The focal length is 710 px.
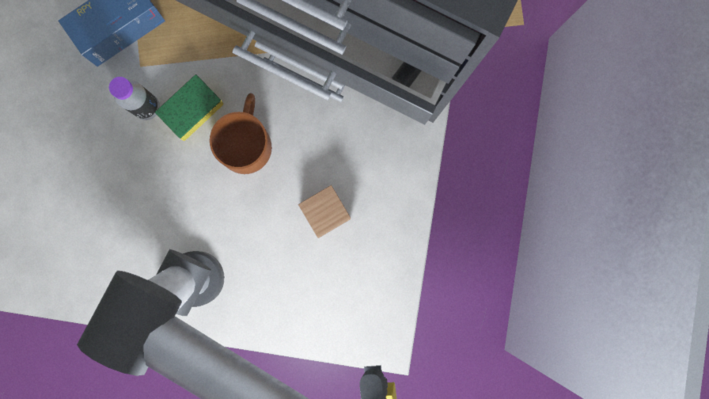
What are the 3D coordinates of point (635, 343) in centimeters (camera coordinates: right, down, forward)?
(42.1, 21.6, 106.8)

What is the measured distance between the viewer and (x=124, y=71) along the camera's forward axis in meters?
1.145

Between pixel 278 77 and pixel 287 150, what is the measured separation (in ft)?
0.387

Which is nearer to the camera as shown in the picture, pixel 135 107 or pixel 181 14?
pixel 135 107

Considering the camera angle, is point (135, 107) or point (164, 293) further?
point (135, 107)

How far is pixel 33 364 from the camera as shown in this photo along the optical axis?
5.881 feet

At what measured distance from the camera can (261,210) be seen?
1136 millimetres

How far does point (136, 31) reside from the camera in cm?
111.7

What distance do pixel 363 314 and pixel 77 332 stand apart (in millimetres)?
993

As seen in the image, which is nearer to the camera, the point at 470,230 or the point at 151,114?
the point at 151,114

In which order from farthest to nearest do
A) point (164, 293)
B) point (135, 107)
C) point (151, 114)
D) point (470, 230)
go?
point (470, 230)
point (151, 114)
point (135, 107)
point (164, 293)

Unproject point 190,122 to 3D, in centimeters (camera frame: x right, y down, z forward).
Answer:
(-25.5, -12.0, 110.8)

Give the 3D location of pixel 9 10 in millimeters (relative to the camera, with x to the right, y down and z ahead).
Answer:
(-554, -304, 1147)

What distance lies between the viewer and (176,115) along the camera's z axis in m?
1.108

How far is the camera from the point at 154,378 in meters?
1.798

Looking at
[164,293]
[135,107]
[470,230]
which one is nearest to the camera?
[164,293]

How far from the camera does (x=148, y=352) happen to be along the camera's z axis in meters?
0.620

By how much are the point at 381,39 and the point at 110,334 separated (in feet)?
1.438

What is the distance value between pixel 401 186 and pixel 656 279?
1.321 feet

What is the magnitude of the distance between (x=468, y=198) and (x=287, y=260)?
826 mm

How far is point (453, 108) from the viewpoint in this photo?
1.862m

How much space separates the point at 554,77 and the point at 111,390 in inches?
53.34

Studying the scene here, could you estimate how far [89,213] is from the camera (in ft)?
3.704
